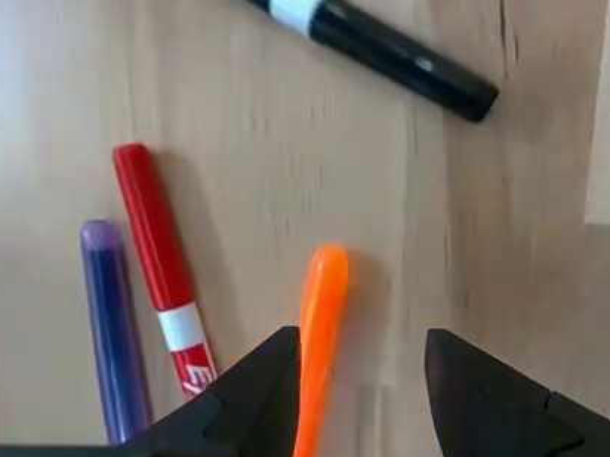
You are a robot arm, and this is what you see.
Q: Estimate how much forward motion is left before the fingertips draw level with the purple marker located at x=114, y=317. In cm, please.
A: 3.2 cm.
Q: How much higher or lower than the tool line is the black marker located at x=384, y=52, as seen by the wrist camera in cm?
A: 6.5 cm up.
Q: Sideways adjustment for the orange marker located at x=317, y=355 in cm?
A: 1.3 cm left.
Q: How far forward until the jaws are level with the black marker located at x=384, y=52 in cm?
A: 2.5 cm.
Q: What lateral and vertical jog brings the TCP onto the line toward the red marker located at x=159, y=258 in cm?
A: 5.7 cm left and 1.4 cm up.
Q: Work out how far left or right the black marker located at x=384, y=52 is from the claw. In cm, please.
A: 0.3 cm right.
